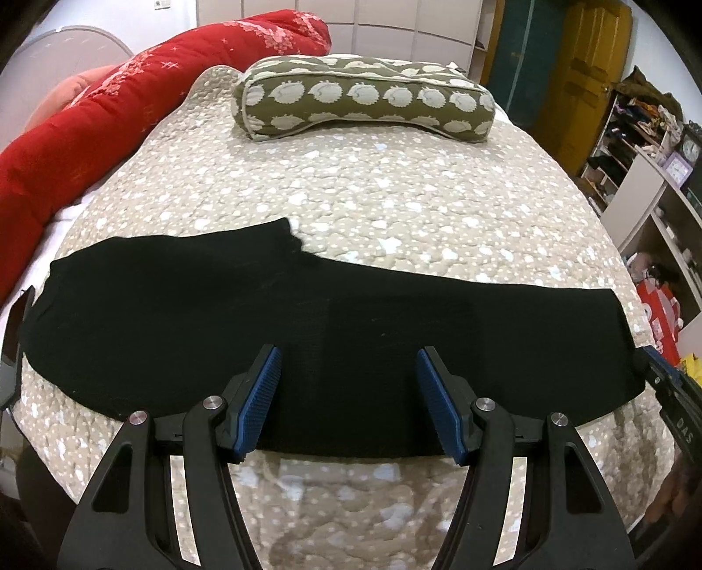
Please determine whether the olive patterned bolster located at x=364, y=103 is closer to the camera than the point at x=385, y=238. True or false?

false

From this vantage point, how far off is the beige dotted quilt located at x=373, y=197 in centimeters? Reply in plain English.

Somewhere near 25.0 cm.

I want to know how far the point at x=383, y=397 is from the camera. (Unit: centimeters) Reply in plain English.

The depth is 12.4 cm.

